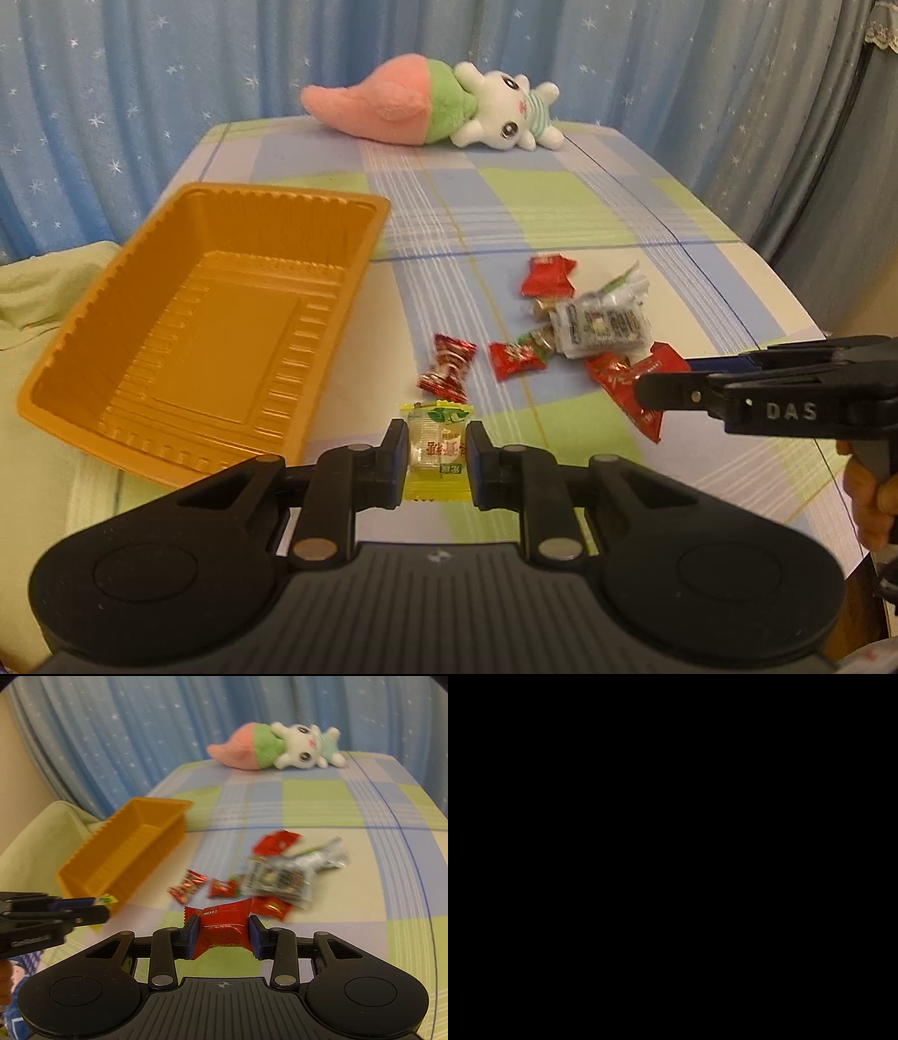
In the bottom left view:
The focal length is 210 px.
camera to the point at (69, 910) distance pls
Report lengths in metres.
0.151
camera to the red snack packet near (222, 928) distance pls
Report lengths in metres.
0.134
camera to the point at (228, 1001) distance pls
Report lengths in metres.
0.049
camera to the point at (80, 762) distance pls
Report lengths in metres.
0.921
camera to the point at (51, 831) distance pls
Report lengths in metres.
0.898
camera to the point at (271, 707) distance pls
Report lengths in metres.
0.505
